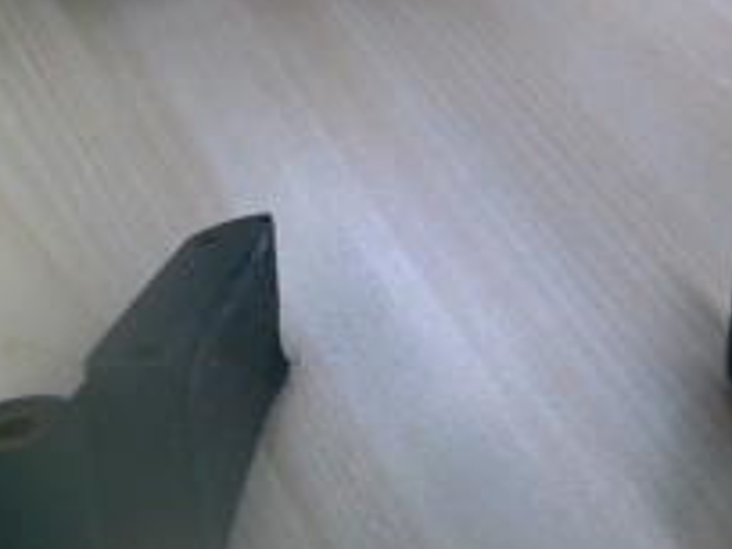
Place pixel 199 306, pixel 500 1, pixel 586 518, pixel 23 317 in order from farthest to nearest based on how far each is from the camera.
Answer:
pixel 500 1 > pixel 23 317 > pixel 586 518 > pixel 199 306

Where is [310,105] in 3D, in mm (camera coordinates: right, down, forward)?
(-9, -28, 131)

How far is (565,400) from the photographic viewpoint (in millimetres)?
104

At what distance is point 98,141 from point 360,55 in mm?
46

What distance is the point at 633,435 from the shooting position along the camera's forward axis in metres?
0.101

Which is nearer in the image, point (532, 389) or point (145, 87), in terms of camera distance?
point (532, 389)

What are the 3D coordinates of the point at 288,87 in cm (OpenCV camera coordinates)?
(-1.3, -3.2, 13.3)

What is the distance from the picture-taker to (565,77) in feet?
0.423

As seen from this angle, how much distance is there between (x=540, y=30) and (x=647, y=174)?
0.113 ft

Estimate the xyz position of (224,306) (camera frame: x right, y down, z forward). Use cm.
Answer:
(-1.3, 0.3, 7.6)

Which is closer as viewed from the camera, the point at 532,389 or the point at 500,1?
the point at 532,389

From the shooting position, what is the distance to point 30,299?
118 millimetres

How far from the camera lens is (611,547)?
95 millimetres

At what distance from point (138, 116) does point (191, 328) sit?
0.073 m

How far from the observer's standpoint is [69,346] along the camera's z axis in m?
0.114

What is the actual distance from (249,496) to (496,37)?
86 mm

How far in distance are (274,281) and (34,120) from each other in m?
0.066

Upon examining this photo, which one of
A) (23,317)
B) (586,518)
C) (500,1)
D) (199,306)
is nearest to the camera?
(199,306)

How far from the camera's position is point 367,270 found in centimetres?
11.5

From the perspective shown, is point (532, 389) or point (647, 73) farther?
point (647, 73)

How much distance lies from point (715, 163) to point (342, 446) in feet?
0.237

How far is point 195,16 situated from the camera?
0.143 metres

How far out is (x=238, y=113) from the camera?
0.131 m
